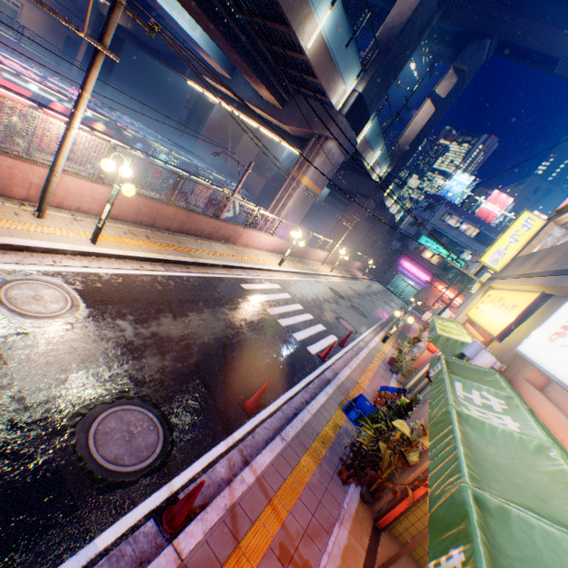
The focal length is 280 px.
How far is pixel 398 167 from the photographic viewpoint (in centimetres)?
3038

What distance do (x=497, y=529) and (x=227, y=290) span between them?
9.51 m

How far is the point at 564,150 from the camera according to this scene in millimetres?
73625

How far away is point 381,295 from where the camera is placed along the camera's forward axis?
35.3 meters

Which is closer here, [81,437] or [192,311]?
[81,437]

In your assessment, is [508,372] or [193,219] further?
[193,219]

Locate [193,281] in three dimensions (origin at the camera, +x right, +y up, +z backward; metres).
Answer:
(-3.03, 0.07, -9.45)

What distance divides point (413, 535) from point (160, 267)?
8.91m

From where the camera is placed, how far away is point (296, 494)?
486 centimetres

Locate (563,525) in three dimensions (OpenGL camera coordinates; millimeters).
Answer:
(1700, -1473, -1729)

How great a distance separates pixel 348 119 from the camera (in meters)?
17.9

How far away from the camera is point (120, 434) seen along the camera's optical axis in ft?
13.8

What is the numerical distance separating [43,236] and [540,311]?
36.0 feet

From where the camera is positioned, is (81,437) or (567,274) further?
(567,274)

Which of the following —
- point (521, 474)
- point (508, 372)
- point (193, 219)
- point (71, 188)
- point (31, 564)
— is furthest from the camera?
point (193, 219)

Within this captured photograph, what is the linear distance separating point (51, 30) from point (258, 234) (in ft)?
145

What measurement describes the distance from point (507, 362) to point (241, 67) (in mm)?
18727

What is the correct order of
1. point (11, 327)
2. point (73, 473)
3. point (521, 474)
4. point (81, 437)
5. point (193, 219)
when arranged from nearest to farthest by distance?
1. point (521, 474)
2. point (73, 473)
3. point (81, 437)
4. point (11, 327)
5. point (193, 219)

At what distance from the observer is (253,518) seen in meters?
4.13

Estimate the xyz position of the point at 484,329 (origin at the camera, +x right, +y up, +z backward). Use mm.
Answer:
(5370, -1227, -7621)

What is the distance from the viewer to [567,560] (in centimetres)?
148

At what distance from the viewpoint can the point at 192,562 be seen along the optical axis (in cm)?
332

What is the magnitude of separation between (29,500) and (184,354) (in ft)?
11.2
